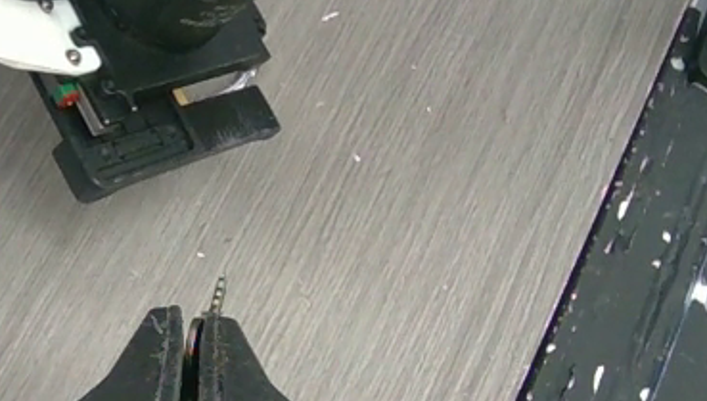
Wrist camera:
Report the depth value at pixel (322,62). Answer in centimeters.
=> Approximately 43.4 cm.
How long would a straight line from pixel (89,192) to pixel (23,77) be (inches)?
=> Approximately 5.2 in.
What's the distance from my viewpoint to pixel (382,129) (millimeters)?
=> Approximately 438 mm.
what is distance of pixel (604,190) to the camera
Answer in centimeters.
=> Approximately 47.6 cm.
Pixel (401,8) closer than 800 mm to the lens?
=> Yes.
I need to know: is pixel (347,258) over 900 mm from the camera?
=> No.
